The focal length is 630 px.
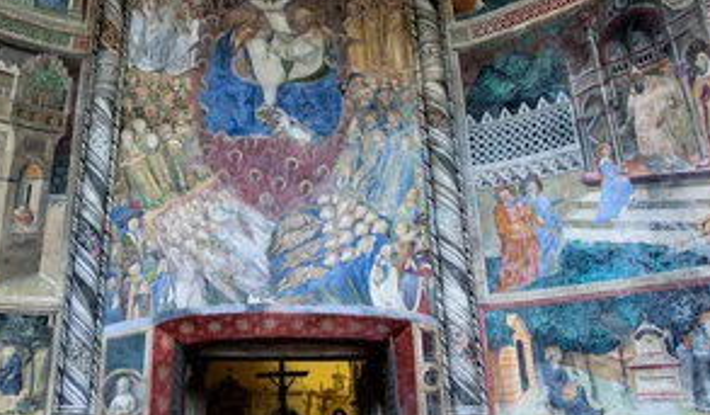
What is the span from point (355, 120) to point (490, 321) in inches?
125

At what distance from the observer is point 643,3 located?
7.74 meters

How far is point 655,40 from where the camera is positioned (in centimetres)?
758

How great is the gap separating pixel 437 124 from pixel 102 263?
181 inches

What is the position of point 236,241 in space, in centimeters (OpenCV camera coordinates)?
(-155, 44, 791)

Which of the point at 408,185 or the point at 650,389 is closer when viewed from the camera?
the point at 650,389

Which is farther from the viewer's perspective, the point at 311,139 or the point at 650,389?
the point at 311,139

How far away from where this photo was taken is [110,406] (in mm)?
7000

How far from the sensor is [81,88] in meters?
8.11

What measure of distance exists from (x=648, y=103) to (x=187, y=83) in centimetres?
566

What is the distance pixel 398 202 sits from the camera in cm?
822

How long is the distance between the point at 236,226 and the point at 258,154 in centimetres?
108

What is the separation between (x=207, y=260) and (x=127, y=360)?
1.54m

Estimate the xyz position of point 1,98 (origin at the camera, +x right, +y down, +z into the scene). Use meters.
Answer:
(-4.45, -1.37, 7.44)

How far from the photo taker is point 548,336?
7.29m

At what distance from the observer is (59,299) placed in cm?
717

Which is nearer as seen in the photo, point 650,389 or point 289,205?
point 650,389

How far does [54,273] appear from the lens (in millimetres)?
7259

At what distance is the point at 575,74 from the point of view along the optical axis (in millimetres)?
8046

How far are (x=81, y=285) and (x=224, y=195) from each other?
2122 mm

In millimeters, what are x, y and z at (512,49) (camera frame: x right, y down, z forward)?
(1962, -2015, 8563)
